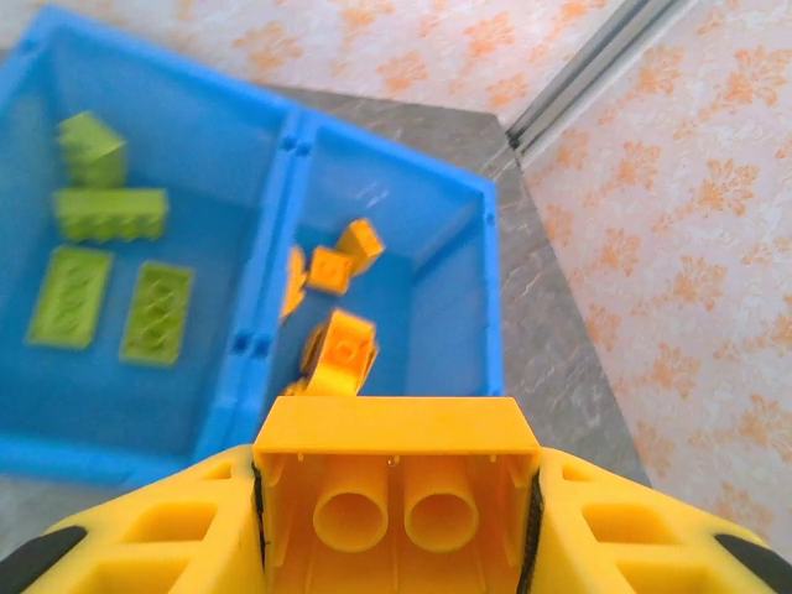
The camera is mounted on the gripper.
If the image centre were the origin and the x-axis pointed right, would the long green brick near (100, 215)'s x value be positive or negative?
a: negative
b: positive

a

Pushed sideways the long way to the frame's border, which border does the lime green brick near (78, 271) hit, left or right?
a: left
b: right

b

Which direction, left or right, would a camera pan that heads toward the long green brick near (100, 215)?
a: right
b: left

b

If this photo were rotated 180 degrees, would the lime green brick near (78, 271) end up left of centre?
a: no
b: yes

a

